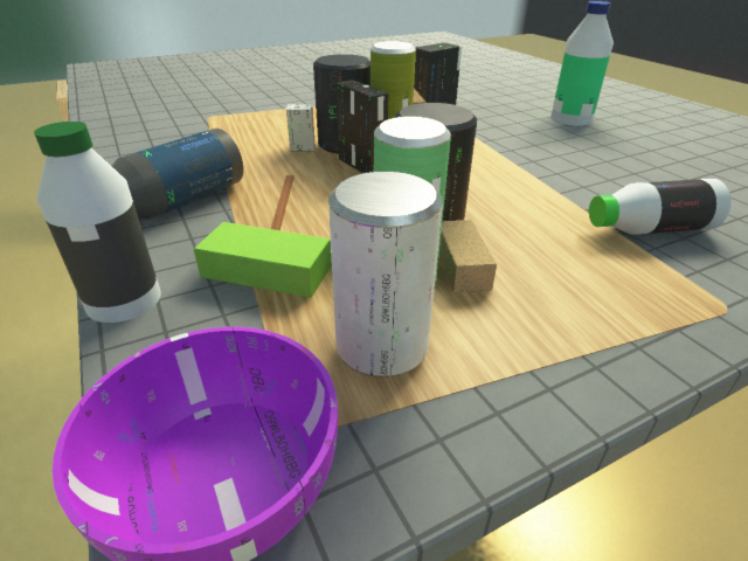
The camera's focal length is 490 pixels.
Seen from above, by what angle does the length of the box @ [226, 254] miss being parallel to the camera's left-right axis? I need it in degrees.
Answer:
16 deg
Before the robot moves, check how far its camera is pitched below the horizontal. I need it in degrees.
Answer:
36 deg
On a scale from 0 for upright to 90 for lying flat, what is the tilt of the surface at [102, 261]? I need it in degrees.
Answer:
0 deg
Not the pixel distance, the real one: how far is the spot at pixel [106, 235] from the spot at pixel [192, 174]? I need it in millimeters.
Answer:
179 mm
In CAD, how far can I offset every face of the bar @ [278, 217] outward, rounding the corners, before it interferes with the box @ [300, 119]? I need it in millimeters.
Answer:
84 mm
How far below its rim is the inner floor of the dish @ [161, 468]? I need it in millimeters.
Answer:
48 mm
